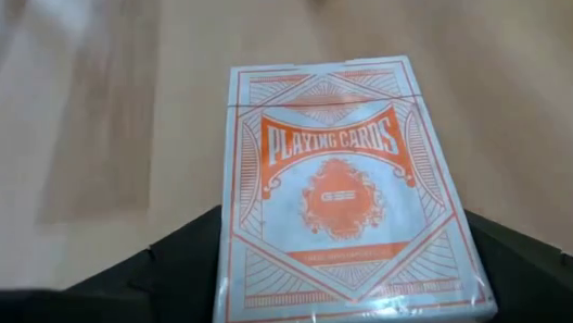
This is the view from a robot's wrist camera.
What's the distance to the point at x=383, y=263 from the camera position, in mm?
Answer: 80 millimeters or so.
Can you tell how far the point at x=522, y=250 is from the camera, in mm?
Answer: Estimated at 73 millimeters.
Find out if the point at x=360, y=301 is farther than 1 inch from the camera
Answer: Yes
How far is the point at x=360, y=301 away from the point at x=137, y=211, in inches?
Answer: 4.1 inches or so.
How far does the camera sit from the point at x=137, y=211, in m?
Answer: Maybe 0.145 meters.
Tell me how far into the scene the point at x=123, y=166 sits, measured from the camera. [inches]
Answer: 6.3 inches or so.
